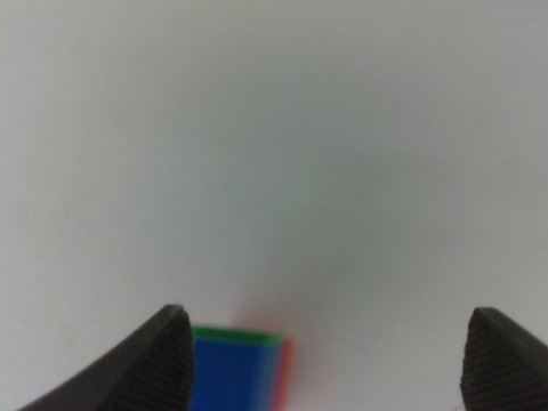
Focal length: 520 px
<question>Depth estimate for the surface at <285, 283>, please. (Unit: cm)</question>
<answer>39.0 centimeters.</answer>
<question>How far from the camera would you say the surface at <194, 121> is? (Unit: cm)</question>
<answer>43.7 centimeters.</answer>
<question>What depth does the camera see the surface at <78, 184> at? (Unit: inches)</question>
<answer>17.1 inches.</answer>
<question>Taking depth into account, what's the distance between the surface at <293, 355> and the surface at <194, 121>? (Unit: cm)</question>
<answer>20.6 centimeters.</answer>
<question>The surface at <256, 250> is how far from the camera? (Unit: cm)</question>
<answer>39.9 centimeters.</answer>
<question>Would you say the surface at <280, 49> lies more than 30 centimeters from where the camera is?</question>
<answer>Yes.</answer>
